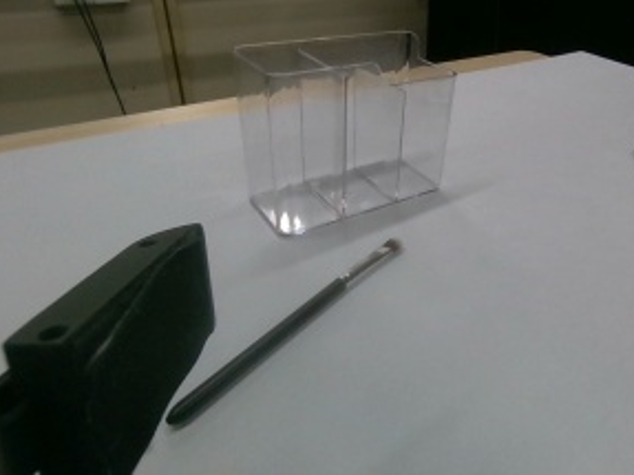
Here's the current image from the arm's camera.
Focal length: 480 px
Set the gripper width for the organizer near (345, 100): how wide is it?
Approximately 12.9cm
